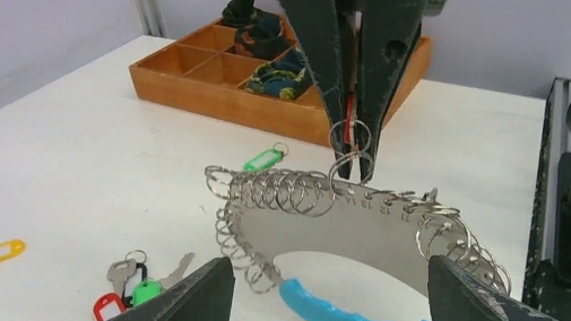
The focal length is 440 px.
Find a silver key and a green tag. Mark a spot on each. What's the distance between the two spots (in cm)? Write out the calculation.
Silver key: at (121, 270), depth ≈ 38.1 cm
Green tag: at (149, 287), depth ≈ 36.3 cm
Difference across the image ≈ 3.4 cm
Depth difference = 38.1 - 36.3 = 1.8 cm
Total distance = √(difference across the image² + depth difference²) = √(3.4² + 1.8²) = 3.8 cm
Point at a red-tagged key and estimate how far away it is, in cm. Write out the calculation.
Position in the image: (109, 305)
Edges: (94, 313), (121, 300)
Size in the image = √((121 - 94)² + (313 - 300)²) = 30 px
True size ≈ 2.3 cm
Depth = focal length · true size / size in the image = 440 · 2.3 / 30 = 33.7 cm
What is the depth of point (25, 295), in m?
0.367
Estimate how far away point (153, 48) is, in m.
0.764
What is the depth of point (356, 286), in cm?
37.1
